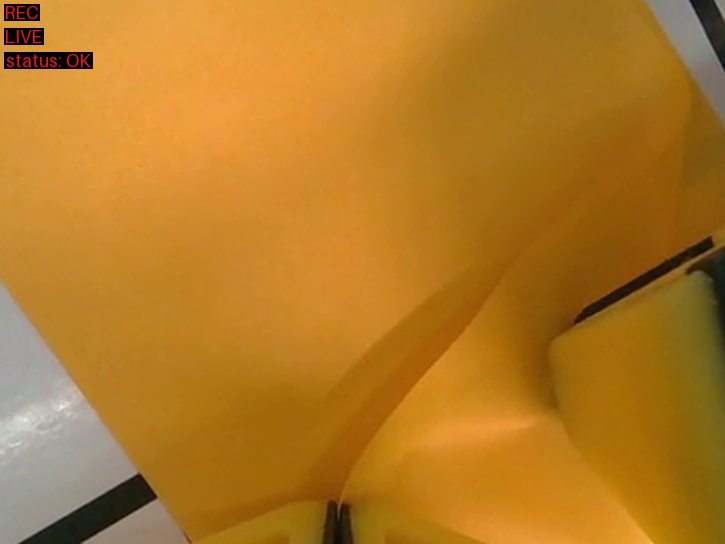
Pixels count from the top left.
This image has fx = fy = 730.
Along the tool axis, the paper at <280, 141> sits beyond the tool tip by 24 mm.
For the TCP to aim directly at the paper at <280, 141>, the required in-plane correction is 8 mm to the left and 45 mm up.
